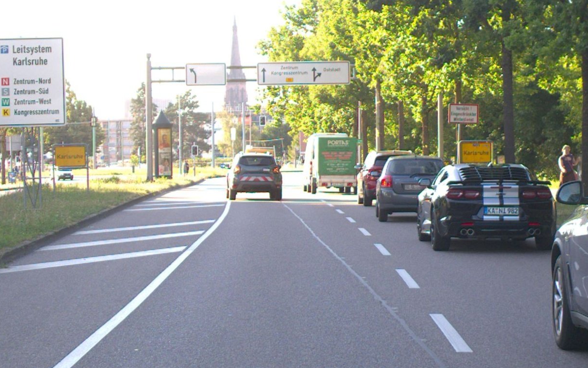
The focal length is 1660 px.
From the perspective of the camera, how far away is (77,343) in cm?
1316

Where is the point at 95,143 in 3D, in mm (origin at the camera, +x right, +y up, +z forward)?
(-5843, 1180, 48882)

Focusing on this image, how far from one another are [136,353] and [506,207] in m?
12.3

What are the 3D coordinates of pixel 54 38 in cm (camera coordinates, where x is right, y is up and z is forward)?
(-542, 329, 3766)

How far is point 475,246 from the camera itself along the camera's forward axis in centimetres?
2651

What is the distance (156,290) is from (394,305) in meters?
3.03

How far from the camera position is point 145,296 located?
17.3m

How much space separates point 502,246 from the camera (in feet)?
85.8

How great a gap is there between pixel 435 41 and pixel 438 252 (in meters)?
29.0

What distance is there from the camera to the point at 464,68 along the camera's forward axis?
52679mm

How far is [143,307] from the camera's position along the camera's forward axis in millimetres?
16059

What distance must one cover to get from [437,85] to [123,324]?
5085 centimetres

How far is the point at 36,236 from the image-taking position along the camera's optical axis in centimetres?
2569

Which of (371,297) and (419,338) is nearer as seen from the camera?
(419,338)

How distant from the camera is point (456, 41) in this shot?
5340cm

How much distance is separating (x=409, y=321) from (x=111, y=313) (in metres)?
2.83

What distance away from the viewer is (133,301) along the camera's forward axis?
656 inches

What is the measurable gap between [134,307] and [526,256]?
917cm

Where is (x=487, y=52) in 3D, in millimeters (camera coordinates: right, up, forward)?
(6037, 4100, 51814)
